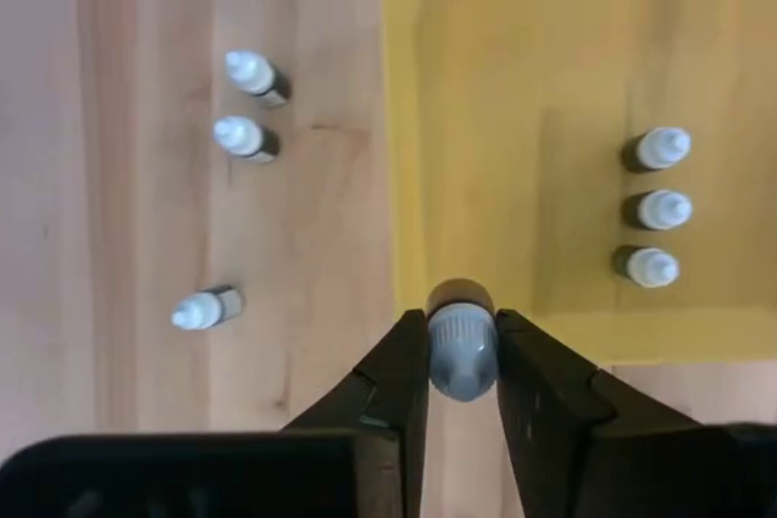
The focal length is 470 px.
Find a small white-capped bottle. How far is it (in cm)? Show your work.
Position in the image: (246, 138)
Edges: (237, 155), (254, 122)
Size in pixels = sqrt((254 - 237)^2 + (155 - 122)^2) = 37 px
Real size ≈ 1.8 cm
Depth = focal length * real size / size in pixels = 470 * 1.8 / 37 = 22.9 cm
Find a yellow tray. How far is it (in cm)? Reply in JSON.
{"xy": [531, 81], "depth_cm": 24.4}
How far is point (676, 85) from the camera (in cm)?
23.9
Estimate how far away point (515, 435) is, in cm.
9.1
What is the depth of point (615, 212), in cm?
24.4
